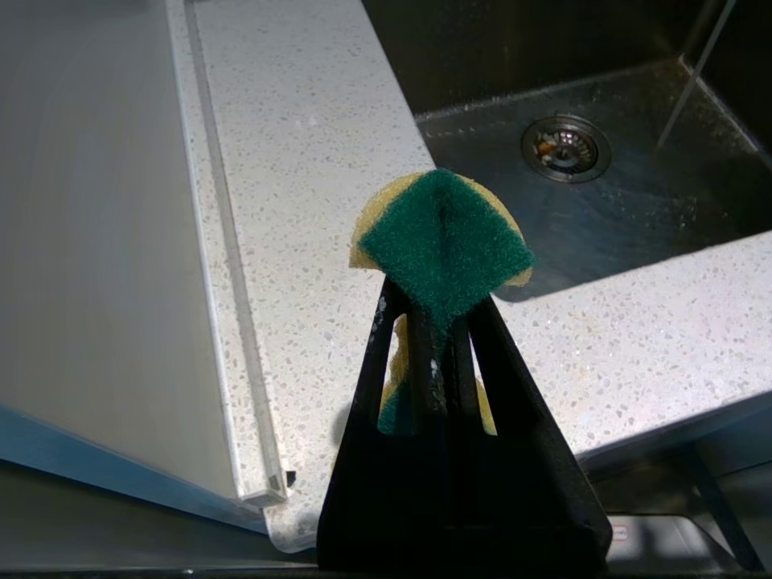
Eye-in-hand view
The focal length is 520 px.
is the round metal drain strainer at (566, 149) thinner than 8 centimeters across no
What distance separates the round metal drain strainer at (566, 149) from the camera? Close to 27.6 inches.
